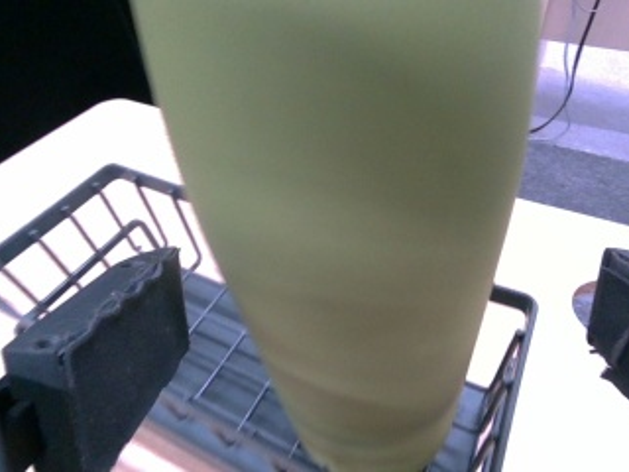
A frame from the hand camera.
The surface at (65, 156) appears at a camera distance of 0.456 m.
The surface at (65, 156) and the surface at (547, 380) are 0.474 m apart.
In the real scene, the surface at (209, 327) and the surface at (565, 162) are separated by 1.447 m, point to point.
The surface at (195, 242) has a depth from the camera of 0.330 m.
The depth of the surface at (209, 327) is 0.251 m.
